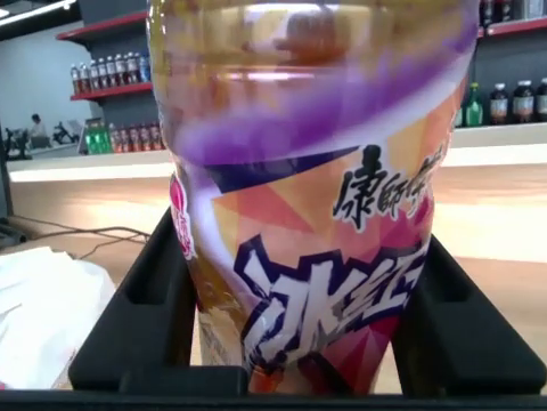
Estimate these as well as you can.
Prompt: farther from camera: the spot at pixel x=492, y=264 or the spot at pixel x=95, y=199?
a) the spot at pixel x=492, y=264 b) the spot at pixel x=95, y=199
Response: b

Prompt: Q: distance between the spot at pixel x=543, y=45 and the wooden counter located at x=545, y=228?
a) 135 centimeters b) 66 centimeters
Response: a

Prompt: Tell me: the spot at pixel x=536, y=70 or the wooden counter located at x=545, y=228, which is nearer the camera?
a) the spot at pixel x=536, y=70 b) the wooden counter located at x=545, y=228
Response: b

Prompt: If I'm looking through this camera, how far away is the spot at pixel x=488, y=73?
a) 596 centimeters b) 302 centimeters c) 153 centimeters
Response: c

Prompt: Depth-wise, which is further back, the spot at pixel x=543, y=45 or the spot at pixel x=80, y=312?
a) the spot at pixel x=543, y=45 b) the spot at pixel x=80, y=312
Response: a

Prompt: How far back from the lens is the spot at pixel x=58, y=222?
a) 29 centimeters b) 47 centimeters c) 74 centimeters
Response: c

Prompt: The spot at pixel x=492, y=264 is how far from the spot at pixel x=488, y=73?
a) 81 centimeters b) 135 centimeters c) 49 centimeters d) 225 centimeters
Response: b

